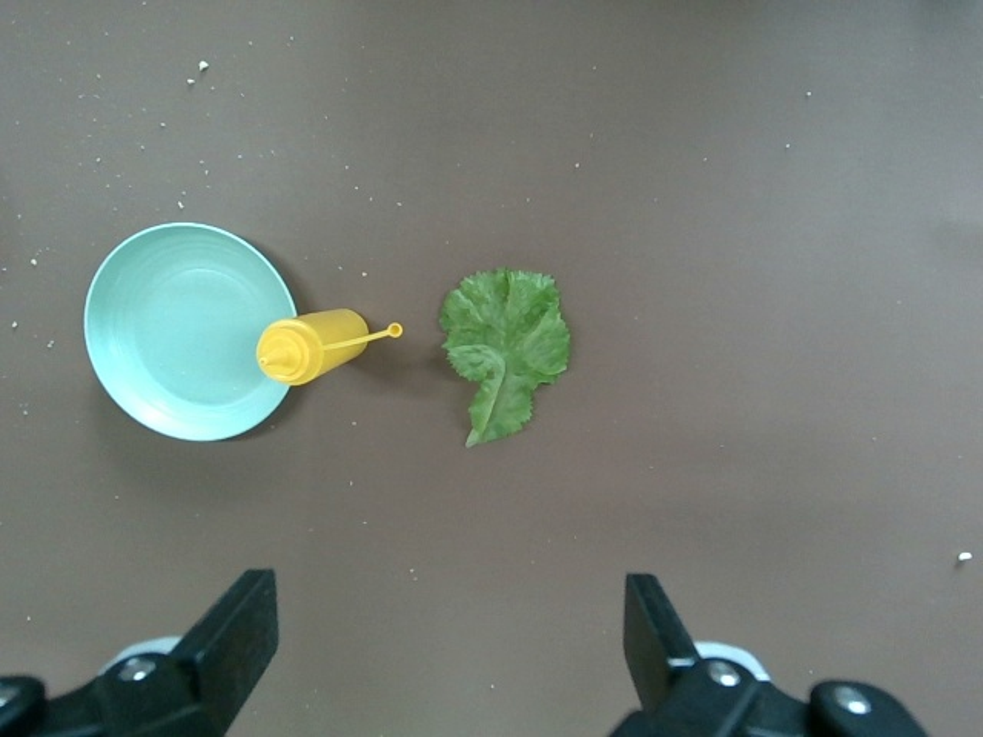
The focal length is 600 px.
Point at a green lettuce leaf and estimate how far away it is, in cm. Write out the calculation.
Location: (507, 344)
Endpoints: (491, 273), (525, 422)
Size in pixels = √((525 - 491)² + (422 - 273)²) = 153 px
Real size ≈ 14.3 cm
Depth = focal length · real size / size in pixels = 600 · 14.3 / 153 = 56.1 cm
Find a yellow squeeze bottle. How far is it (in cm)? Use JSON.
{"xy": [298, 349], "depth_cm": 40.7}
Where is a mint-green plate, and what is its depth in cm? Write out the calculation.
Location: (182, 303)
Endpoints: (177, 437), (199, 224)
Size in pixels = √((199 - 177)² + (437 - 224)²) = 214 px
Real size ≈ 19.7 cm
Depth = focal length · real size / size in pixels = 600 · 19.7 / 214 = 55.2 cm
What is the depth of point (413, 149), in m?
0.530
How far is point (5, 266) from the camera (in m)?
0.555
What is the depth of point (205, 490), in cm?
58.6
